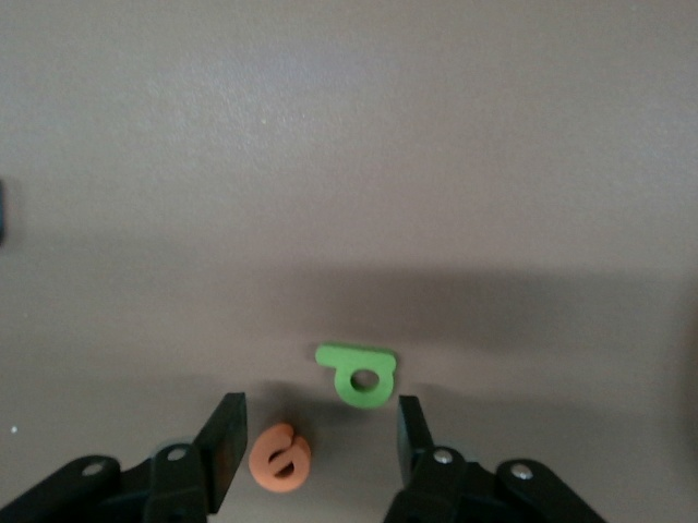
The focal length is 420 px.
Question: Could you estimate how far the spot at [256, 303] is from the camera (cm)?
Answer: It's about 17.5 cm away.

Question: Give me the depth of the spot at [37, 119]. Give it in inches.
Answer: Close to 6.7 in.

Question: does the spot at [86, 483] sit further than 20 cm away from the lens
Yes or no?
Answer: no

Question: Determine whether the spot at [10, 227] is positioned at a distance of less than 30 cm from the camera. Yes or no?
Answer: yes

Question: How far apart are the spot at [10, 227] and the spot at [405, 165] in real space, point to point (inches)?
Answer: It comes to 6.5 in.

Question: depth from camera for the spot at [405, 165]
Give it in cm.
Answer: Roughly 16.6 cm from the viewpoint.

